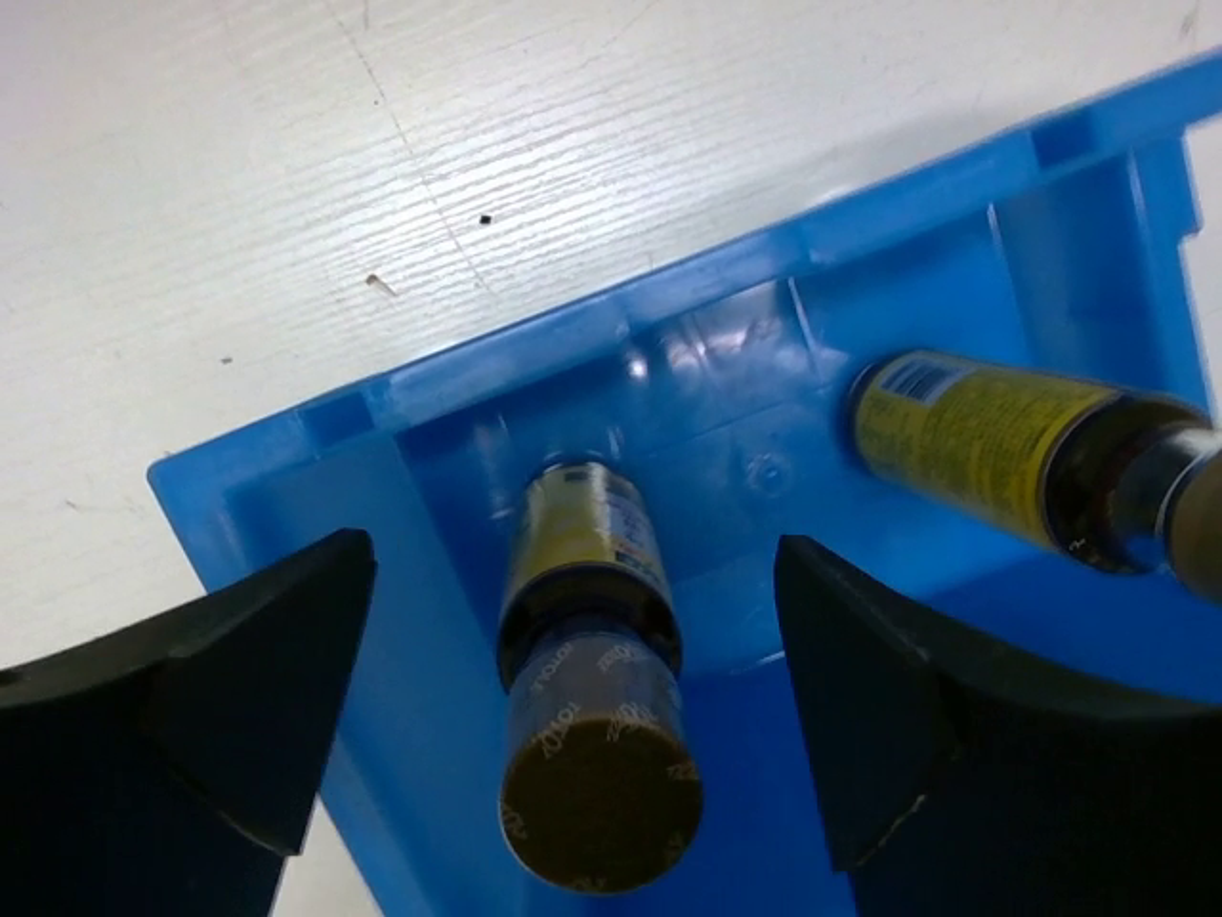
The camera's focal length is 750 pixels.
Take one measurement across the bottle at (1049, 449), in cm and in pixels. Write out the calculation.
Real size: about 3.6 cm
Edges: (1024, 538), (1069, 378)
Size in the image = sqrt((1069 - 1024)^2 + (538 - 378)^2) = 166 px
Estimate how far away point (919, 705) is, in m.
0.083
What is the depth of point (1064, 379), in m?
0.165
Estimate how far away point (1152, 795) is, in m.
0.051
